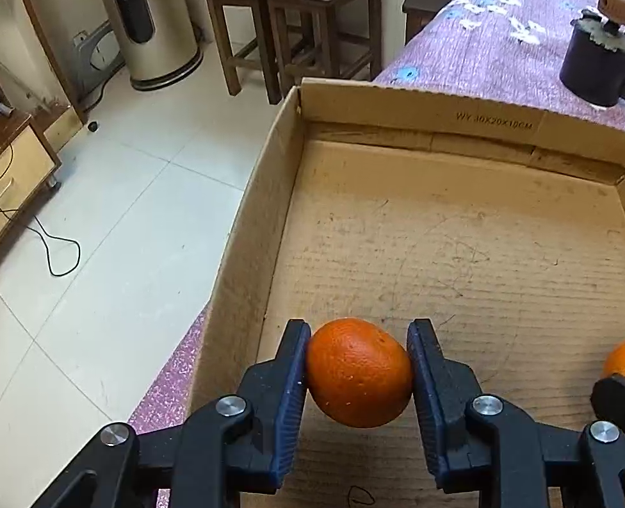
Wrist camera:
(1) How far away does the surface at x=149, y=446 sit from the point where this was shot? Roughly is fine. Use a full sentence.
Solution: The image puts the surface at x=149, y=446 at a depth of 3 inches.
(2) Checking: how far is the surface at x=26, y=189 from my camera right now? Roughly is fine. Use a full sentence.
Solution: The surface at x=26, y=189 is at a depth of 47 inches.
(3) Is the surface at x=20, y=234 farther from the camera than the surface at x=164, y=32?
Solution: no
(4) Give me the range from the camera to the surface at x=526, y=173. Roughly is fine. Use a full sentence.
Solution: The depth at the surface at x=526, y=173 is 8 inches.
